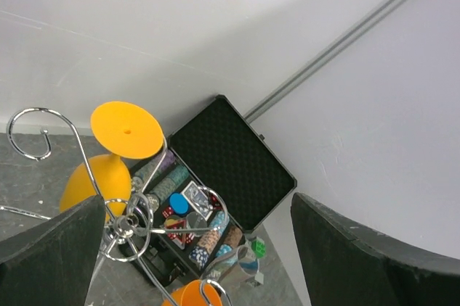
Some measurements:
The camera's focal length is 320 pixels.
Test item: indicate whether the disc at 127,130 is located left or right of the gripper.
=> Left.
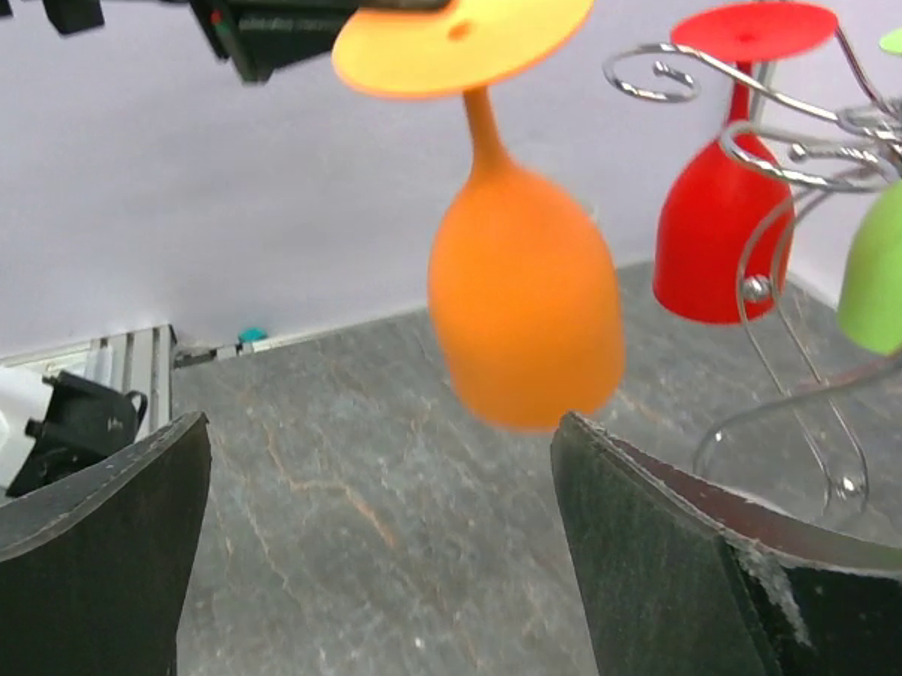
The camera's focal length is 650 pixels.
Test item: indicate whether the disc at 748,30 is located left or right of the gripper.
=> Right.
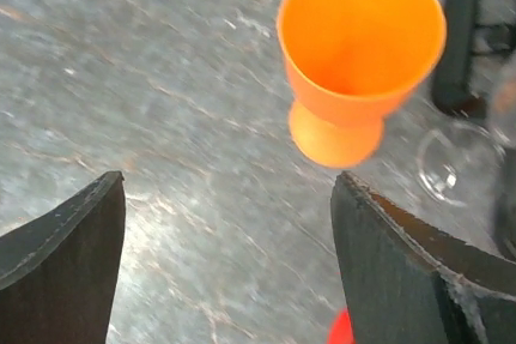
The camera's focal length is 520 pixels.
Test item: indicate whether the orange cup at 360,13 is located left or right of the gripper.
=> Right.
